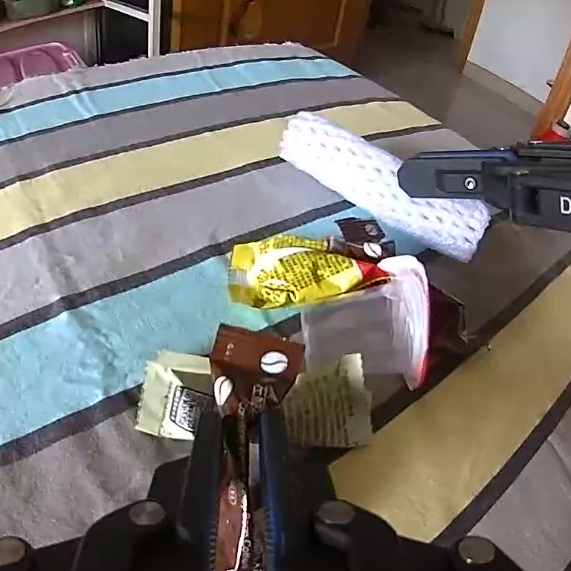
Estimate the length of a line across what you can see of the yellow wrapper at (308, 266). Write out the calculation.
Actual size ≈ 5.3 cm
Edges: (227, 280), (355, 259)
Size in the image = √((355 − 227)² + (280 − 259)²) = 130 px
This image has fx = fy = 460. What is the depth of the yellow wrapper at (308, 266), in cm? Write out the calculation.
Distance = focal length × actual size / size in the image = 460 × 5.3 / 130 = 18.8 cm
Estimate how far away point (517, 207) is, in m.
0.13
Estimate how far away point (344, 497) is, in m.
0.14
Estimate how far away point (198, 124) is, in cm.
28.7
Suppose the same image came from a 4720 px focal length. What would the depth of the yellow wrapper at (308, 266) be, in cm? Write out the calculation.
Distance = focal length × actual size / size in the image = 4720 × 5.3 / 130 = 192.4 cm
